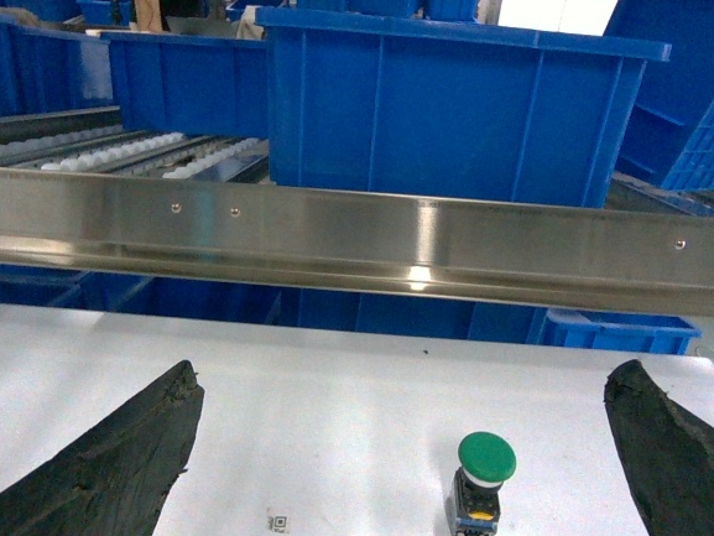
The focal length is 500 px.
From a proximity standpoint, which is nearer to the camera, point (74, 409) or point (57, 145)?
point (74, 409)

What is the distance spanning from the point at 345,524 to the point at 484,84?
369 millimetres

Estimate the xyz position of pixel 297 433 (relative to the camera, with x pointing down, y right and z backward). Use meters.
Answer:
(0.144, -0.052, -0.430)

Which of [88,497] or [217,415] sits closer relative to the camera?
[88,497]

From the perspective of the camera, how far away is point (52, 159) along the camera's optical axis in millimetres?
771

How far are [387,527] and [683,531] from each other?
31.7 cm

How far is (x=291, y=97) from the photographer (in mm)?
438

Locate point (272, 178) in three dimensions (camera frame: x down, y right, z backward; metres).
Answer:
(-0.087, -0.082, -0.480)

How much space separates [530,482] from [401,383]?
0.479 feet

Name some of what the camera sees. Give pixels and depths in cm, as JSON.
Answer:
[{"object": "green button", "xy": [483, 482], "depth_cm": 32.0}]

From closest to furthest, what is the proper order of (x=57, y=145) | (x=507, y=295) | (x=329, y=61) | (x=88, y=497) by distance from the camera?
(x=88, y=497)
(x=329, y=61)
(x=507, y=295)
(x=57, y=145)

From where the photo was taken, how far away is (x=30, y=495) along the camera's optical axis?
67mm

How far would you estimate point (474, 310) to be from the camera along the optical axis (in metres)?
0.813

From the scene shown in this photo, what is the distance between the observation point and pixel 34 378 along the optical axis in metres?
0.472

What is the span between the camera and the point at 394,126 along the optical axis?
442 mm

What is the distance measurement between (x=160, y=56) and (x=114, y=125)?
0.258 metres

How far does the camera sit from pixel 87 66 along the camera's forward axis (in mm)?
1020

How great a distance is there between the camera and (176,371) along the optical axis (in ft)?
0.320
